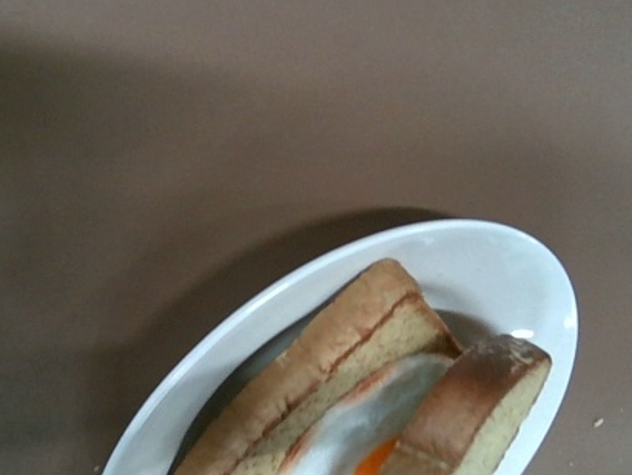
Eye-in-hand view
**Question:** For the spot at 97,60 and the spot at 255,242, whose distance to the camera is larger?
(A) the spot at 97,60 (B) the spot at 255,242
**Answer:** B

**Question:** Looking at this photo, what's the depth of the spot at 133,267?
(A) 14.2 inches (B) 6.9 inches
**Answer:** B

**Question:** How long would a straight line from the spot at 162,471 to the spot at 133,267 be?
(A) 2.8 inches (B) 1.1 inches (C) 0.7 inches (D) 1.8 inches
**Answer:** A

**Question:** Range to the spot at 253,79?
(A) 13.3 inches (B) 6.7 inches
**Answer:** B

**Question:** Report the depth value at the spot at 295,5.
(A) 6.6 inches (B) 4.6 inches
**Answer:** A

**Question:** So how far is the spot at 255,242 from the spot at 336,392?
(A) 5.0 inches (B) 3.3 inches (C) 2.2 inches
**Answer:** C

